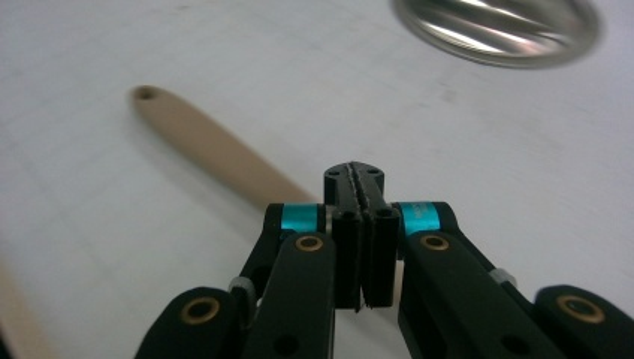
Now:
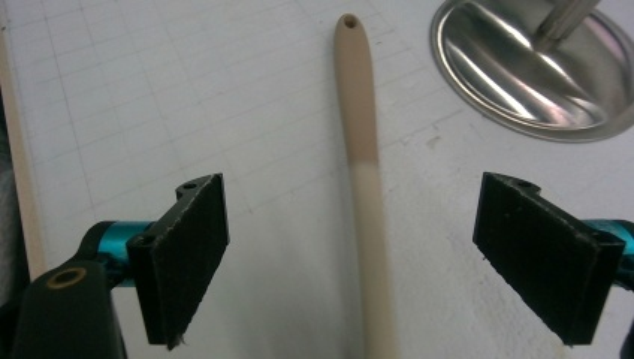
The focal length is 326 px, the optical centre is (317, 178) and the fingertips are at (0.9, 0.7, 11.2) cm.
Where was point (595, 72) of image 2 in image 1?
[548, 11]
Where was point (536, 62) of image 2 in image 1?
[495, 14]
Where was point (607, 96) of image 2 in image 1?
[565, 26]
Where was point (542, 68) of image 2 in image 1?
[503, 17]
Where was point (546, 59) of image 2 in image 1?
[502, 11]
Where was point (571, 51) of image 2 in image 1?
[523, 1]
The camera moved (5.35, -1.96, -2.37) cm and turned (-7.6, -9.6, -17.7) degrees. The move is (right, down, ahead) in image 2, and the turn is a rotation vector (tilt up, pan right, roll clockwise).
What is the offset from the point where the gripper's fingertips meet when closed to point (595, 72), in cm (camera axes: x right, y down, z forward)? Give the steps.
Same point in image 1: (548, 11)
Lens distortion: small
Without the rotation = (548, 11) rotated by (7.6, 9.6, 17.7) degrees = (726, 28)
Shift in x = 726 − 595 = 131 px
Pixels from centre = 726 − 317 = 409 px
Depth = (focal length × move right − pixels from centre × move ahead) ÷ shift = (326 × 5.35 − 409 × (-2.37)) ÷ 131 = (1744.1 − (-969.33)) ÷ 131 = 2713.43 ÷ 131 = 20.7 cm
Right of the camera ≈ 17.9 cm
Down from the camera ≈ -6.8 cm
From the fingertips = (right, down, depth) − fingertips = (17.9, -6.8, 20.7) − (0.9, 0.7, 11.2) = (17.0, -7.5, 9.5) cm
Between the fingers? no
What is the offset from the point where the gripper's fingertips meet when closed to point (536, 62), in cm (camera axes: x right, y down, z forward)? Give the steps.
Same point in image 1: (495, 14)
Lens distortion: small
Without the rotation = (495, 14) rotated by (7.6, 9.6, 17.7) degrees = (652, 16)
Shift in x = 652 − 536 = 116 px
Pixels from centre = 652 − 317 = 335 px
Depth = (focal length × move right − pixels from centre × move ahead) ÷ shift = (326 × 5.35 − 335 × (-2.37)) ÷ 116 = (1744.1 − (-793.95)) ÷ 116 = 2538.05 ÷ 116 = 21.9 cm
Right of the camera ≈ 14.9 cm
Down from the camera ≈ -7.9 cm
From the fingertips = (right, down, depth) − fingertips = (14.9, -7.9, 21.9) − (0.9, 0.7, 11.2) = (14.0, -8.6, 10.7) cm
Between the fingers? no
